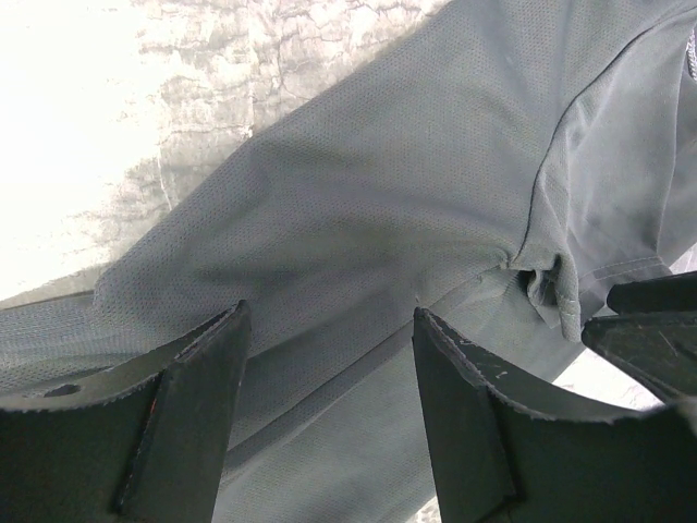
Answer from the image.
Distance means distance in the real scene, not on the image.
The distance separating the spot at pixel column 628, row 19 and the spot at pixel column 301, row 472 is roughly 0.266 m.
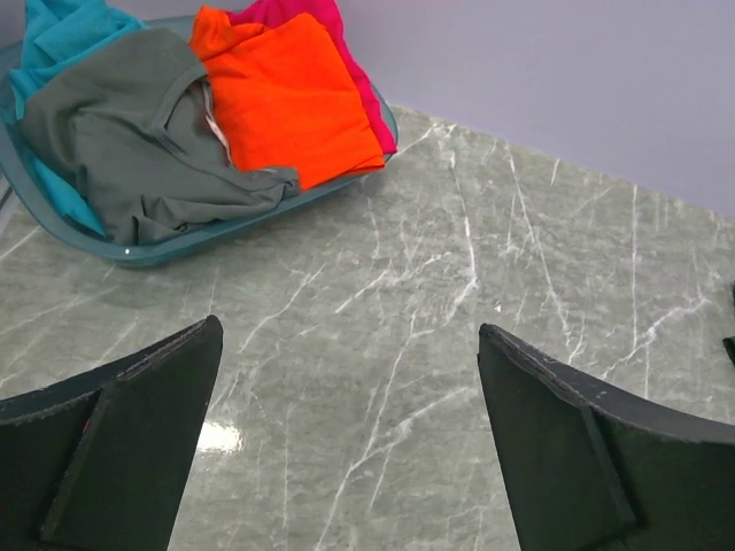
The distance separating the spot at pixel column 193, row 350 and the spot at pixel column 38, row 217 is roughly 0.309 m.
